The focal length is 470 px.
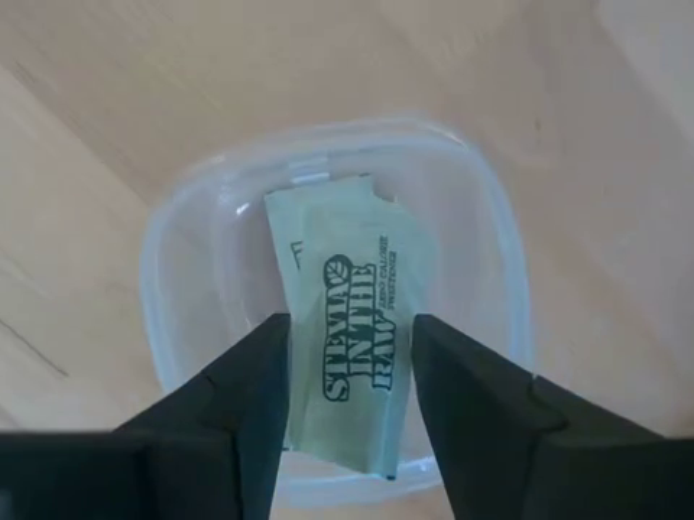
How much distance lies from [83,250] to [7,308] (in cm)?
3.6

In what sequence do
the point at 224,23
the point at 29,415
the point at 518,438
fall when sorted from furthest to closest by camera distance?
1. the point at 29,415
2. the point at 224,23
3. the point at 518,438

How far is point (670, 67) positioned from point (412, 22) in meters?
0.079

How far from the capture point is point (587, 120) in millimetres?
149

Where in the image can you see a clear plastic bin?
(185, 230)

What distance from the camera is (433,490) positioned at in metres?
0.177

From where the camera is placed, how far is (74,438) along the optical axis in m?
0.034

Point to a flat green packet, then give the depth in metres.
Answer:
(354, 325), 0.094 metres

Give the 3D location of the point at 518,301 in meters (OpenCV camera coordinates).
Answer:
(0.057, 0.014, 0.161)

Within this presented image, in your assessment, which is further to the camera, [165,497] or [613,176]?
[613,176]

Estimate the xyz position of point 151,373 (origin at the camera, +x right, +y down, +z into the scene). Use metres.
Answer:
(-0.070, 0.040, 0.162)

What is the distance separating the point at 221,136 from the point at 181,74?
22mm

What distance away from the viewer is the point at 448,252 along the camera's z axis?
15.8cm

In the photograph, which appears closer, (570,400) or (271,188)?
(570,400)

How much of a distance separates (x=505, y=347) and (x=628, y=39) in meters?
0.102

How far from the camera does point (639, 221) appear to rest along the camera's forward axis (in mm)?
157

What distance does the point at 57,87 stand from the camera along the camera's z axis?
140mm

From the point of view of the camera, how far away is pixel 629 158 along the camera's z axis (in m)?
0.152

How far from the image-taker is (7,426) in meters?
0.163
